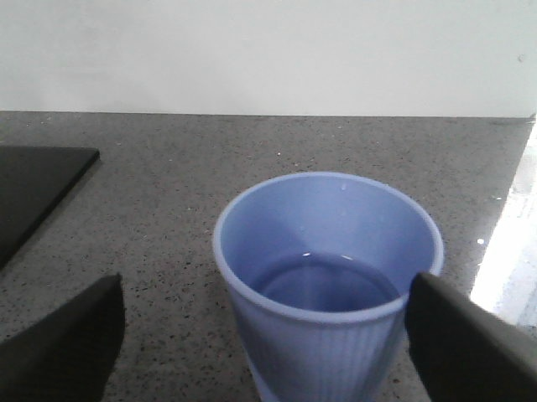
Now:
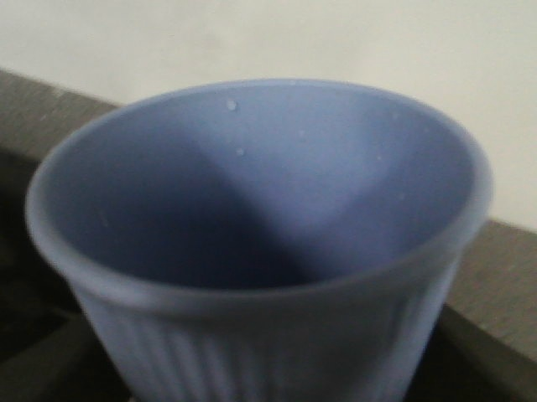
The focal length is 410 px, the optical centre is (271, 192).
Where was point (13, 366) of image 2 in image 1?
on the gripper
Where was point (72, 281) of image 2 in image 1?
on the gripper
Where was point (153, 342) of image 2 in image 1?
on the gripper
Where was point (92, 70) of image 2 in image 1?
[7, 89]
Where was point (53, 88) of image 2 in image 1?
out of view
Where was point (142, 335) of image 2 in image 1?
on the gripper
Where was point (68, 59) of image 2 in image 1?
out of view
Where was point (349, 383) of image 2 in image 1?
on the gripper
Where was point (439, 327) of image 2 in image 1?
on the gripper
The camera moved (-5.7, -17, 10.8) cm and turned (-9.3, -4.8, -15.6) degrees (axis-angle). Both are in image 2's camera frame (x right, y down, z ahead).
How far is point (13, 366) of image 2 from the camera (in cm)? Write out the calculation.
Same point in image 1: it moves with the camera, so can't triangulate
Depth ≈ 6.8 cm
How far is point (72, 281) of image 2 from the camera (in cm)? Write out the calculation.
Same point in image 1: it moves with the camera, so can't triangulate
Depth ≈ 6.2 cm
